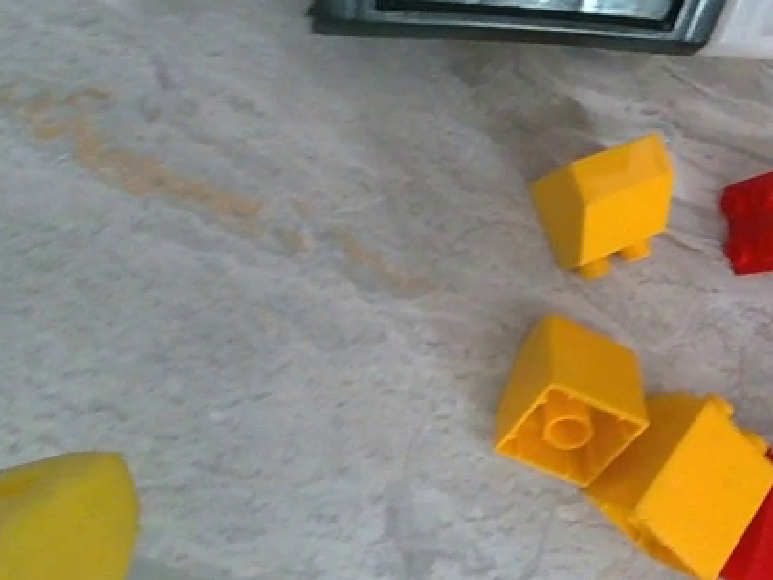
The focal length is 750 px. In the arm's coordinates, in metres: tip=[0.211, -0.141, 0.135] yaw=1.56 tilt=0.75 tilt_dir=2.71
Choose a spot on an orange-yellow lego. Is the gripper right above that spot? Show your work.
Orange-yellow lego: pixel (605, 203)
Spot straight below the gripper: (347, 434)
Gap right in the image ≈ 0.063 m
Gap up in the image ≈ 0.064 m
Image right, in the arm's axes = (cos(yaw), sin(yaw)) = (cos(1.56), sin(1.56)) = (0.011, 1.000)
Image up, in the arm's axes = (-sin(yaw), cos(yaw)) = (-1.000, 0.011)
Move = gap right × image right + gap up × image up = 0.063 × (0.011, 1.000) + 0.064 × (-1.000, 0.011) = (-0.063, 0.064) m
Target = tip + move = (0.211, -0.141) + (-0.063, 0.064) = (0.148, -0.077) m
Length of the move = √((-0.063)² + 0.064²) = 0.090 m
Lined up (within 0.02 m)? 0.090 ≥ 0.02, so no
